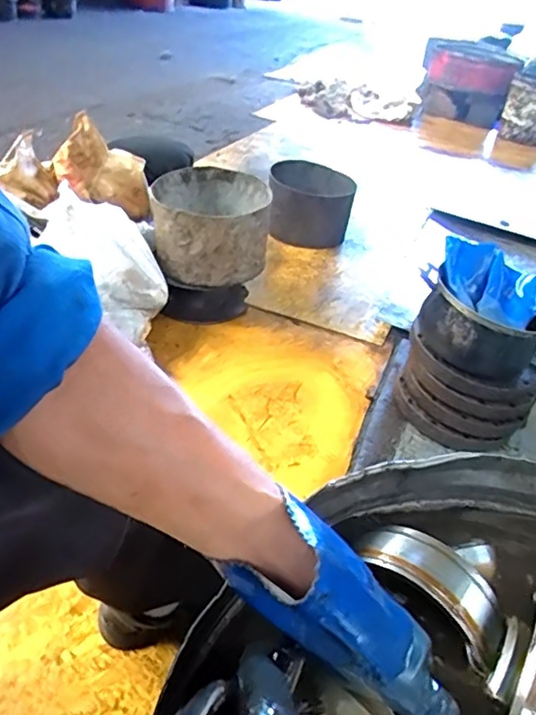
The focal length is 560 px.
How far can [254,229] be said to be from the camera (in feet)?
4.23

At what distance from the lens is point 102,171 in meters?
1.31

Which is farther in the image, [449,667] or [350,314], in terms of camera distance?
[350,314]

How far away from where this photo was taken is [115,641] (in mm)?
760

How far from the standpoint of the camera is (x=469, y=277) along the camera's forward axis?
110.0 centimetres

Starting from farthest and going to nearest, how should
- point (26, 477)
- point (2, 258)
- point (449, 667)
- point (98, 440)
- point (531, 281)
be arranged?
point (531, 281) → point (449, 667) → point (26, 477) → point (98, 440) → point (2, 258)

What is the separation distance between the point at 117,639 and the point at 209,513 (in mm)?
532

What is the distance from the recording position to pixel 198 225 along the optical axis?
1.23 m

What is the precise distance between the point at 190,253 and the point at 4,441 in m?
0.99

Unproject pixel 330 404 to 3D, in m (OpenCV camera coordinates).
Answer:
(0.136, 0.102, 1.219)

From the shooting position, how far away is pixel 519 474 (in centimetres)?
55.6

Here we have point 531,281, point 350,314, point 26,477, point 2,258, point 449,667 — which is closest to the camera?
point 2,258

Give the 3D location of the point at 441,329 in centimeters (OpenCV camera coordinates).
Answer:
(32.3, -5.2, 104.8)

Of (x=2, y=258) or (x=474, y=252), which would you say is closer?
(x=2, y=258)

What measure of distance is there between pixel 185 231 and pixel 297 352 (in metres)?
0.39

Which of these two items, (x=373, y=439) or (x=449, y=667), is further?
(x=373, y=439)

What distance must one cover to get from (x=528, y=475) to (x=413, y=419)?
1.914 feet

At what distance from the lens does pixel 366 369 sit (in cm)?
133.6

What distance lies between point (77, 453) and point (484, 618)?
0.35 m

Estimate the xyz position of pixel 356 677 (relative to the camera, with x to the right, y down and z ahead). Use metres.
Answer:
(0.055, 0.200, 0.351)

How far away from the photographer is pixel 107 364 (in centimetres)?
33.5

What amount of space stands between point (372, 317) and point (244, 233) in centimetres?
42.9

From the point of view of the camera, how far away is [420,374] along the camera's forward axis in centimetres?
113.0
